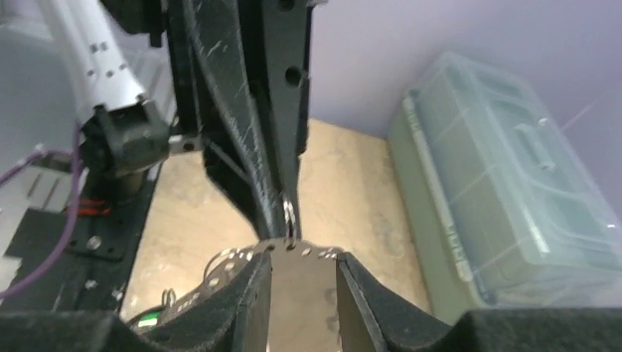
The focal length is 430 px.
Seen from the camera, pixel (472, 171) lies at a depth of 59.8 cm.
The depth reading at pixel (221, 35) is 18.6 cm.
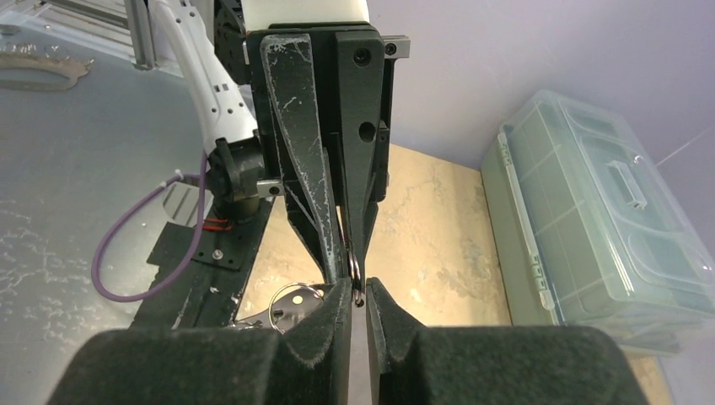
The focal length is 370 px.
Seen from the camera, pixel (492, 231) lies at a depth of 69.8 cm.
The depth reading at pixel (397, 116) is 74.5 cm.
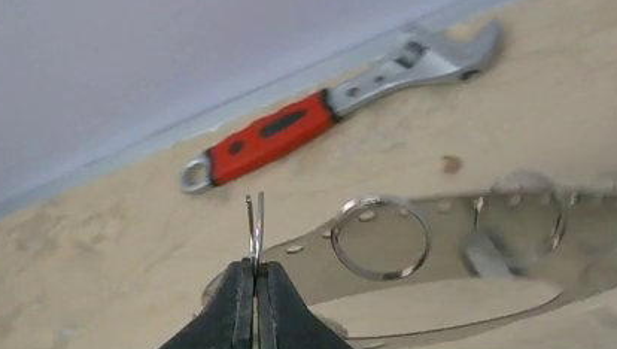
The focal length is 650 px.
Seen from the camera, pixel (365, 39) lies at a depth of 50.3 cm.
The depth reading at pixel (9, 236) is 58.5 cm.
